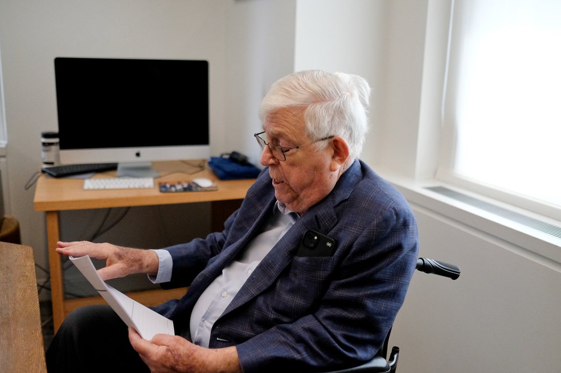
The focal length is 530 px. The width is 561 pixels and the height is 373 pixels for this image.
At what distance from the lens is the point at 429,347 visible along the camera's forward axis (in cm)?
194

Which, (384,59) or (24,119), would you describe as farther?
(24,119)

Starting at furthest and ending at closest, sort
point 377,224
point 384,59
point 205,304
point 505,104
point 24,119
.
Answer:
point 24,119
point 384,59
point 505,104
point 205,304
point 377,224

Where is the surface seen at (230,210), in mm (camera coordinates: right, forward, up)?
(-251, 2694, -123)

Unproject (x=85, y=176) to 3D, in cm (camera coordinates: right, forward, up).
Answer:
(-91, 248, 5)

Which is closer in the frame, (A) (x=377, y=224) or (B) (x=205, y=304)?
(A) (x=377, y=224)

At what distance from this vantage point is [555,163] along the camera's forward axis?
1.65 metres

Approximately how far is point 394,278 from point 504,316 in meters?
0.62

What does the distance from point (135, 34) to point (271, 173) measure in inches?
71.9

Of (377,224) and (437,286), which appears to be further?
(437,286)

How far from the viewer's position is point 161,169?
2752mm

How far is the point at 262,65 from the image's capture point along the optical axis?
8.25ft

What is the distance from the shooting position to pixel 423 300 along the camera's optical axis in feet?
6.43

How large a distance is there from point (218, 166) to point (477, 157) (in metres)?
1.21

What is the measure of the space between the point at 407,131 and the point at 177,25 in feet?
4.74

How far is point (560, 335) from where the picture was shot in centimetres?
141

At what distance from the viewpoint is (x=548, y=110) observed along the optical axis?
1662 millimetres

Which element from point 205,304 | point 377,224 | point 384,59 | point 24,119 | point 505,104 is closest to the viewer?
point 377,224

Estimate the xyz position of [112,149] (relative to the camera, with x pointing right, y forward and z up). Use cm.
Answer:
(-78, 248, 17)

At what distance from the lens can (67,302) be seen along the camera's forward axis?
2436 millimetres

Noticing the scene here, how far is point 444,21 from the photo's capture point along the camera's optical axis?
2074 mm

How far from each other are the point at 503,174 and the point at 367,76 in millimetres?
736

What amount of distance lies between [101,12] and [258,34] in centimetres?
86
